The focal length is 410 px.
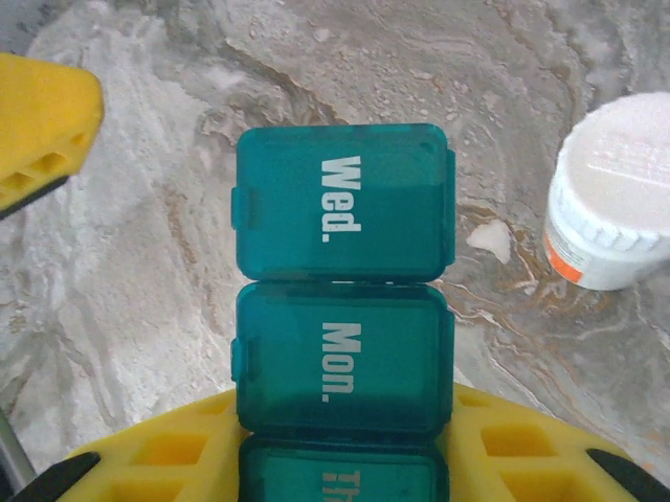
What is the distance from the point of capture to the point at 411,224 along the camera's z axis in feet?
0.236

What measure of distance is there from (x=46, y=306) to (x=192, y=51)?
0.772 ft

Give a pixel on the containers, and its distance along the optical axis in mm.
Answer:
[344, 205], 73 mm

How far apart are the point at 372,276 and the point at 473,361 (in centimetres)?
13.5

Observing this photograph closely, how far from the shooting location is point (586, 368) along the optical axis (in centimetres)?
16.9

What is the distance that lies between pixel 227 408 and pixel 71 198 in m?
0.343

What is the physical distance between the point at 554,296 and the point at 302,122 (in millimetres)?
177

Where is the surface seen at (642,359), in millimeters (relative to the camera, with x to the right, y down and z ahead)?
(122, 43, 162)

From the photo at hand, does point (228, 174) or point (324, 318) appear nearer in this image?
point (324, 318)

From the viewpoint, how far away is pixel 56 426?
0.288 metres

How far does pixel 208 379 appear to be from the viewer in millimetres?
244

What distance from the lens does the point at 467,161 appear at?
0.691ft

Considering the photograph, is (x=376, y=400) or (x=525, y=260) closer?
(x=376, y=400)

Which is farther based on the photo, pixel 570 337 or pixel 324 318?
pixel 570 337

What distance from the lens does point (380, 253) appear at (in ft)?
0.239

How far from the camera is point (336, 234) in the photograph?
2.89 inches

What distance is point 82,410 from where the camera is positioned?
0.281 m

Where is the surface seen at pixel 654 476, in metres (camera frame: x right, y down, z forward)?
(0.119, 0.084, 0.152)
